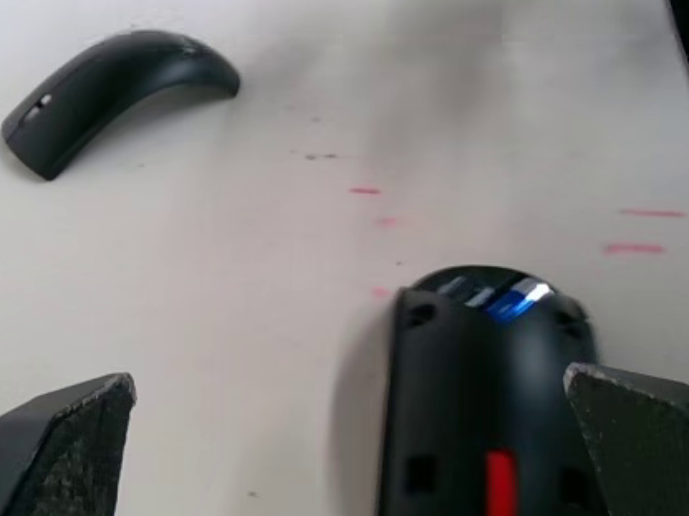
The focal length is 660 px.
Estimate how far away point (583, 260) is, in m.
0.223
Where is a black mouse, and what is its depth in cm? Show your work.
Pixel: (126, 68)
Opposite edges: (7, 142), (211, 48)
Span in the image = √((211 − 7)² + (142 − 48)²) = 225 px
Real span ≈ 10.1 cm
Depth = focal length × real span / span in the image = 660 × 10.1 / 225 = 29.6 cm
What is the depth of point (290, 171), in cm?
26.5
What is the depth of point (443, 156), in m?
0.262
